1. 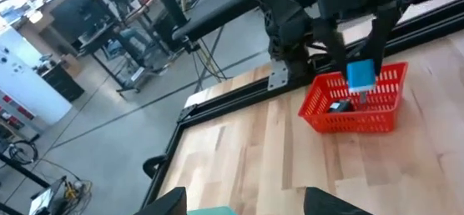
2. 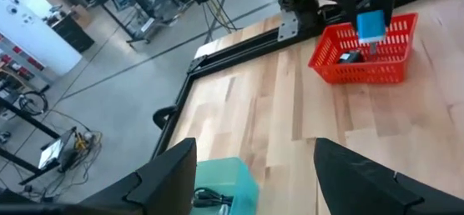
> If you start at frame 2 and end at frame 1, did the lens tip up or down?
Up.
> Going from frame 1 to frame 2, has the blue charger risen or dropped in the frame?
Risen.
